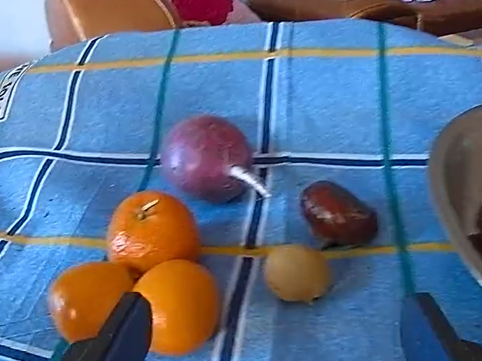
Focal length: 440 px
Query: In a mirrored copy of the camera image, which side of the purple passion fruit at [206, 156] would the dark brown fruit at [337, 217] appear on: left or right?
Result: left
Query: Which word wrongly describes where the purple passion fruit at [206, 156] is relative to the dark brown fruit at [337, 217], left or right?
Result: right
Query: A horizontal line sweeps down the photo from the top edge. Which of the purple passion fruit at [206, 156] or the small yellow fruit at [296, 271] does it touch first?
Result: the purple passion fruit
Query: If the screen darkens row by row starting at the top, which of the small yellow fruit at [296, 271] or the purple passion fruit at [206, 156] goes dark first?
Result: the purple passion fruit
